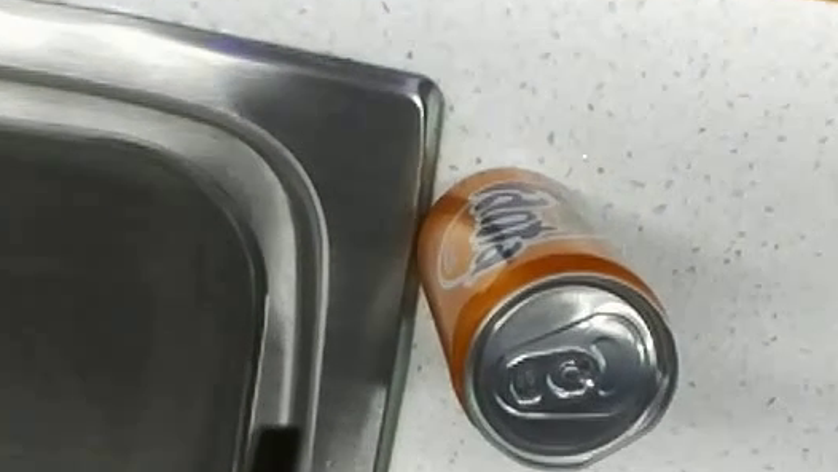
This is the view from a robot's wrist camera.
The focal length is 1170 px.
Q1. To drop the silver lid out of the shot soonest, which way should the camera pan, right or left?
A: left B: right
A1. A

Q2. Which direction, left or right, would a camera pan that heads away from the silver lid?
A: right B: left
A2. B

